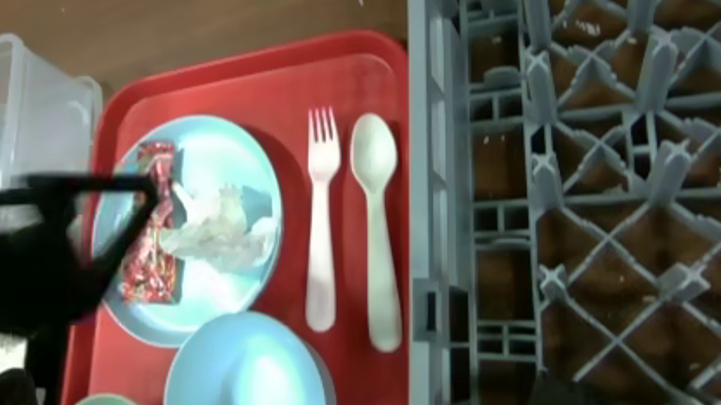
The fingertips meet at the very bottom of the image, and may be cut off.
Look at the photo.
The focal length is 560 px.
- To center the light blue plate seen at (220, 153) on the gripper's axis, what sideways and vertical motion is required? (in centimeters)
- 5.3 cm to the left; 9.1 cm down
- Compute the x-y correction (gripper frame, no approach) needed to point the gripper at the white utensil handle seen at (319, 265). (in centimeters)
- 2.4 cm to the right; 13.7 cm down
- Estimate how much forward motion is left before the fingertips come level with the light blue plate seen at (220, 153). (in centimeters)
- 36.0 cm
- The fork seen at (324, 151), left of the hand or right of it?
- right
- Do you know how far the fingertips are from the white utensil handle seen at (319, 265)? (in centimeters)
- 29.7 cm
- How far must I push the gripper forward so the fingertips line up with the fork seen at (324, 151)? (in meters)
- 0.314 m
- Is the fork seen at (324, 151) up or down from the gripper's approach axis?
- down
